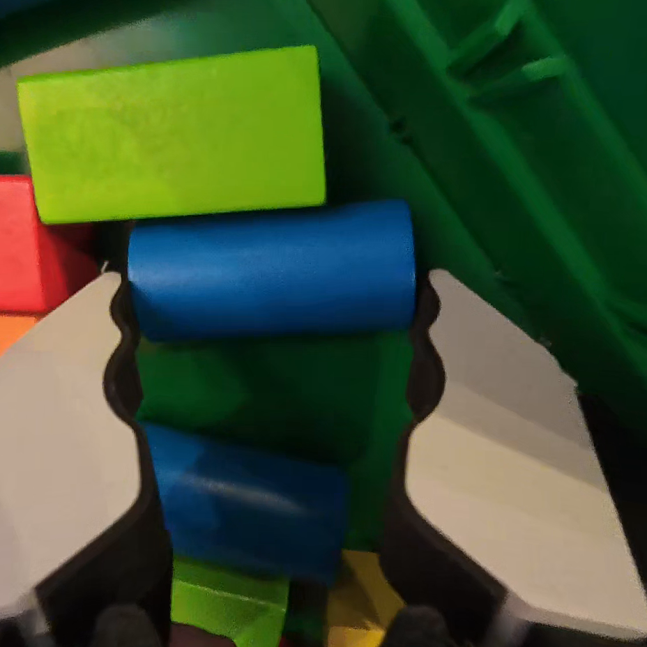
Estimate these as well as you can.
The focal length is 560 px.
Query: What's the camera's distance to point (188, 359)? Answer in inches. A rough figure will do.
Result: about 6 in
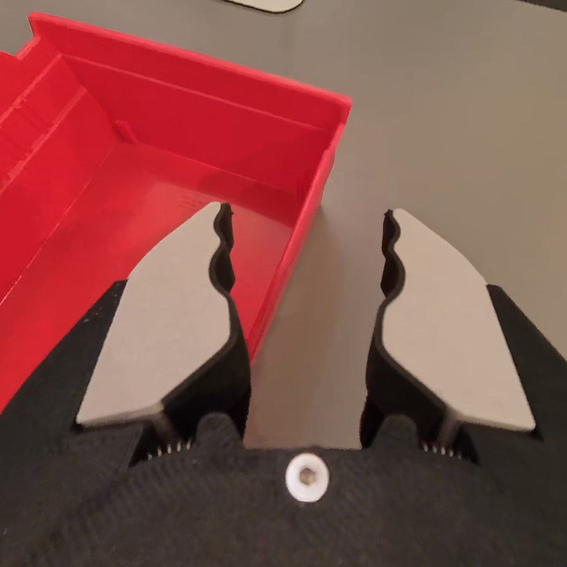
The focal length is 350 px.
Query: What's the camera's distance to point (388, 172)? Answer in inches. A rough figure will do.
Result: about 11 in
